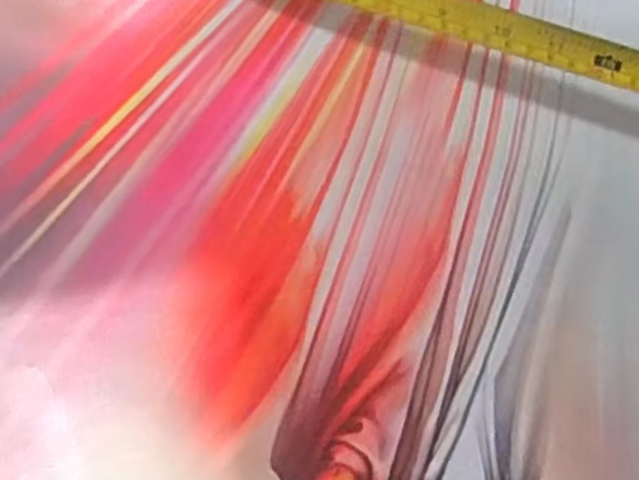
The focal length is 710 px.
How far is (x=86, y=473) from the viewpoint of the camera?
32.5 cm

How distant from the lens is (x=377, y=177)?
31.9 centimetres

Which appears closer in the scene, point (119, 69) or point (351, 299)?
point (119, 69)

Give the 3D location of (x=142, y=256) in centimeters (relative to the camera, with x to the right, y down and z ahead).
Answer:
(-7.6, 0.6, 31.1)

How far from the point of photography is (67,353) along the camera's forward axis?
1.039ft

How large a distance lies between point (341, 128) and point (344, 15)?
5.0 cm

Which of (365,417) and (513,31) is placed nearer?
(513,31)

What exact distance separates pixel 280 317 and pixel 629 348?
0.17 m

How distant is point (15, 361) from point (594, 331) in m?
0.27

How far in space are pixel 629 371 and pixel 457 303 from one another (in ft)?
0.32

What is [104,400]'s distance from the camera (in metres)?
0.32

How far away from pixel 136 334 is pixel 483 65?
0.20m

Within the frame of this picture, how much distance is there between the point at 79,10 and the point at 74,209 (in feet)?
0.27

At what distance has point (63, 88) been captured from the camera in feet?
0.97

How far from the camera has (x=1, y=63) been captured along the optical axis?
290mm

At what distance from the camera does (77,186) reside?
0.993 feet

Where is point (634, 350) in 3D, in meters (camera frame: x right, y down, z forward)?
(0.155, 0.053, 0.357)

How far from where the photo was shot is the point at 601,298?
35.0 cm

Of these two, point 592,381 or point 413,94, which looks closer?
point 413,94

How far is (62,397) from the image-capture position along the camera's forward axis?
31.9cm

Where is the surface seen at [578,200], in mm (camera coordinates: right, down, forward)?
(123, -19, 337)
